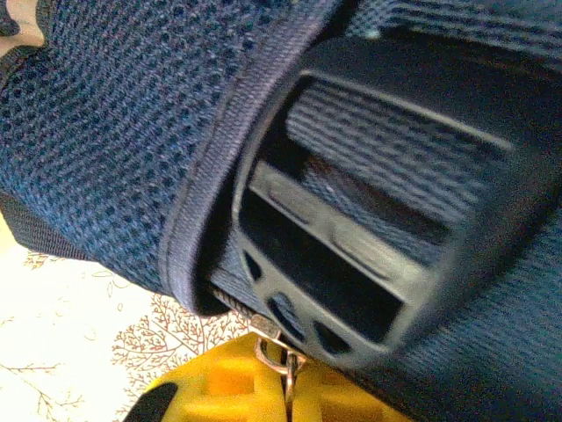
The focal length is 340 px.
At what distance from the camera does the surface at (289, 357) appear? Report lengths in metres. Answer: 0.071 m
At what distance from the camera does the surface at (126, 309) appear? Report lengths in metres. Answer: 0.127 m
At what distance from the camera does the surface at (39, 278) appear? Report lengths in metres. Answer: 0.141 m
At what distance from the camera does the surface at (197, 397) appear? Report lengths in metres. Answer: 0.058 m
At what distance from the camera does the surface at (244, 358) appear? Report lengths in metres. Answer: 0.072 m
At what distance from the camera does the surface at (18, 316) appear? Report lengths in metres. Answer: 0.134 m
